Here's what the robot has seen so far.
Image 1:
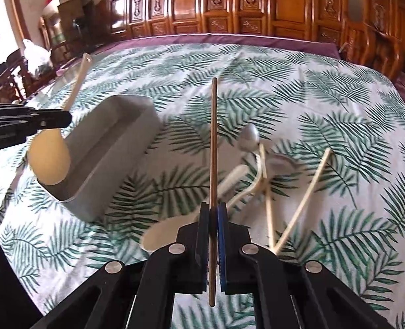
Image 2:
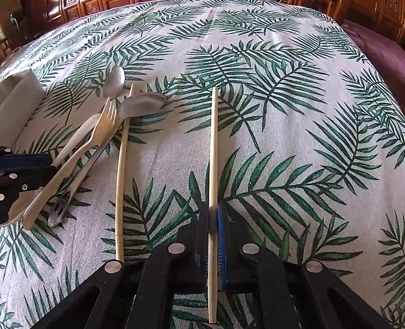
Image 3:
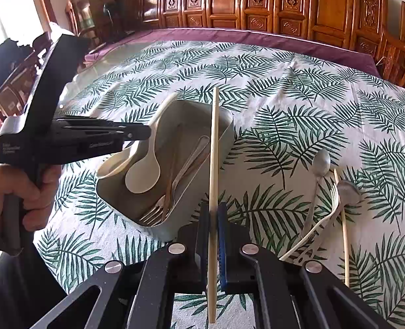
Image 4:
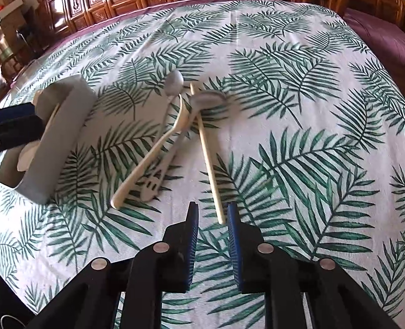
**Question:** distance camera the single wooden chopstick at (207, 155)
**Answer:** 0.204 meters

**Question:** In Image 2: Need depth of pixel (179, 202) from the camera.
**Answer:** 0.137 meters

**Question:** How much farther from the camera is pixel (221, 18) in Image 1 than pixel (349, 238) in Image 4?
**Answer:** 0.926 meters

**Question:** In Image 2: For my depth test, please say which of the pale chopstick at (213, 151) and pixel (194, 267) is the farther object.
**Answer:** The pale chopstick at (213, 151)

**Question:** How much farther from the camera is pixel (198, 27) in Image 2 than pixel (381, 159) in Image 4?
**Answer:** 0.131 meters

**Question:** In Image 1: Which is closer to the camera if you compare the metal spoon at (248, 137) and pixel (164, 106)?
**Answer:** The metal spoon at (248, 137)

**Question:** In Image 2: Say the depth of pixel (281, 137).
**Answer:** 0.160 meters

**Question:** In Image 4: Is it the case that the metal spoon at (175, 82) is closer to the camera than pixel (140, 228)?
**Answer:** Nope

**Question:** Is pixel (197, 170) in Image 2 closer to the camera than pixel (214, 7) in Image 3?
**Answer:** Yep

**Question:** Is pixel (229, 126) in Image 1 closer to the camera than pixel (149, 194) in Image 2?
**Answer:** Nope

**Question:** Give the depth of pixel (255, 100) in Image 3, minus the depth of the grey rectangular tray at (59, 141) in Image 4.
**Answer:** 0.167 meters

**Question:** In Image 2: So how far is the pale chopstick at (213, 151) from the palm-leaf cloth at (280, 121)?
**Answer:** 0.070 meters

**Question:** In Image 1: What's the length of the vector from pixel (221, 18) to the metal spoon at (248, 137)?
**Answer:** 1.199 meters

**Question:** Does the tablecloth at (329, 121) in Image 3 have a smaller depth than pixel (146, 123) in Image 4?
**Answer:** Nope

